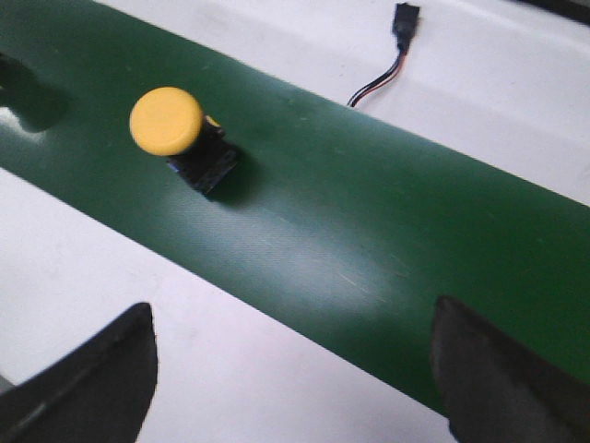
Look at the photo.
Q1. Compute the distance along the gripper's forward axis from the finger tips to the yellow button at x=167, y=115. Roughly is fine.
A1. Close to 0.13 m.

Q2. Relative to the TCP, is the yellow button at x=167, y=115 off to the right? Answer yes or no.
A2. no

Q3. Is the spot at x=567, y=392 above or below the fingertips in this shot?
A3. In the shot, the spot at x=567, y=392 is below the fingertips.

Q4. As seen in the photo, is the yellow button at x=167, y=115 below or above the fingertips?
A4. In the photo, the yellow button at x=167, y=115 is above the fingertips.

